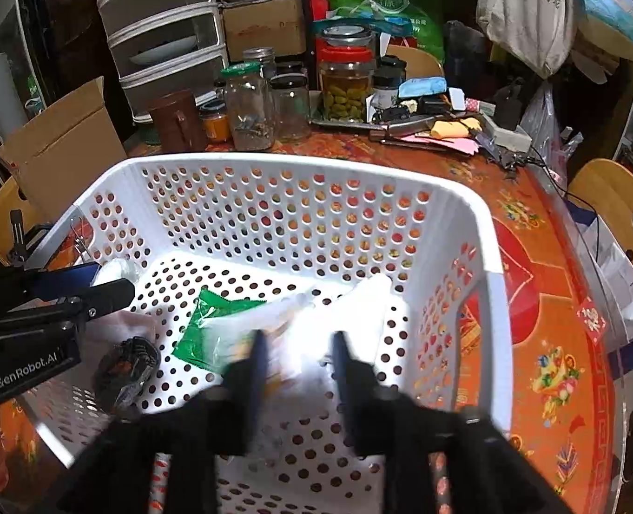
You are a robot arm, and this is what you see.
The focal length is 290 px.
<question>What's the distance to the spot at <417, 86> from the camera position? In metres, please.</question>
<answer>0.431</answer>
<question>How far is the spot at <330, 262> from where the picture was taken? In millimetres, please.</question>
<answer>238</answer>
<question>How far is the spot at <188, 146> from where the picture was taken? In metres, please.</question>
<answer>0.422</answer>
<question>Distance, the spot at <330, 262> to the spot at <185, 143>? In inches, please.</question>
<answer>13.7</answer>
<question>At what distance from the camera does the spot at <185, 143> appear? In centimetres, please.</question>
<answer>41.5</answer>
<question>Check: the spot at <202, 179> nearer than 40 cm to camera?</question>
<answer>Yes</answer>
